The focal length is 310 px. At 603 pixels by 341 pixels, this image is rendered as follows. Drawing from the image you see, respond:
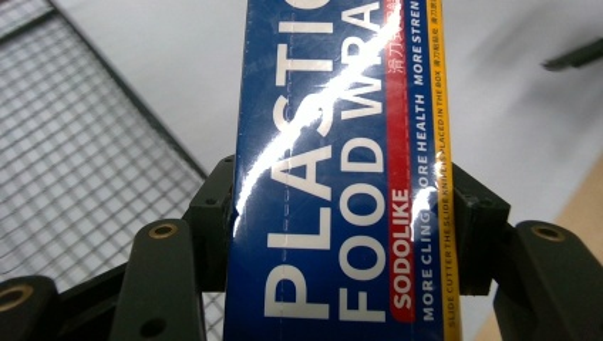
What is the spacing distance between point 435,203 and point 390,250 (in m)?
0.02

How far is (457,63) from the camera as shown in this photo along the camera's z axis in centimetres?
31.3

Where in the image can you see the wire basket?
(78, 142)

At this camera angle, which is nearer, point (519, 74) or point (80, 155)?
point (80, 155)

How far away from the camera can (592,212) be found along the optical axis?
0.941 ft

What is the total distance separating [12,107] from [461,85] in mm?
422

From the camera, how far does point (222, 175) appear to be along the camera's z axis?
0.09m

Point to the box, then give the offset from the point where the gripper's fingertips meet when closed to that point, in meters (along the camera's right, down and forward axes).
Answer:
(340, 171), offset (0.000, -0.002, -0.035)

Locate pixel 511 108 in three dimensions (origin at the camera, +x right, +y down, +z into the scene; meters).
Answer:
(0.206, -0.061, 0.301)

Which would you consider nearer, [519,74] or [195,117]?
[195,117]

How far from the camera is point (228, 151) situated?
0.28m

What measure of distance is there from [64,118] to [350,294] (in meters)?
0.32

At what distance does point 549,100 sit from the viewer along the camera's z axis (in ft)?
1.00

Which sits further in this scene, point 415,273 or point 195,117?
point 195,117

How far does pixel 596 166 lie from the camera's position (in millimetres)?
290

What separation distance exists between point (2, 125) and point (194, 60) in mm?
176

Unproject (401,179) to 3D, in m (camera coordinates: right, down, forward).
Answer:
(0.024, 0.002, 0.075)

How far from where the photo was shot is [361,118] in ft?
0.26

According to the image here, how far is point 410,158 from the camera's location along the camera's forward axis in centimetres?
7.6
